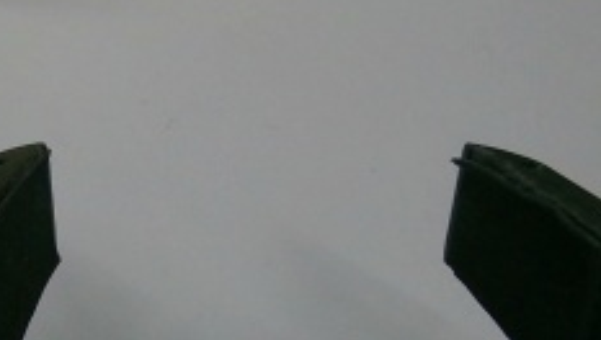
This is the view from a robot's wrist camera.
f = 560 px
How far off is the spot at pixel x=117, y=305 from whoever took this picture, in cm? 14 centimetres
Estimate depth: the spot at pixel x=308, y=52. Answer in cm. 25 centimetres
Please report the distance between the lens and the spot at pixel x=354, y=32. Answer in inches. 11 inches
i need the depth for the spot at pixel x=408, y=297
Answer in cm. 17 centimetres
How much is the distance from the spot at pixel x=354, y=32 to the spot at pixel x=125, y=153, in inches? 5 inches
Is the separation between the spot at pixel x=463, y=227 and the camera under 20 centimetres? yes
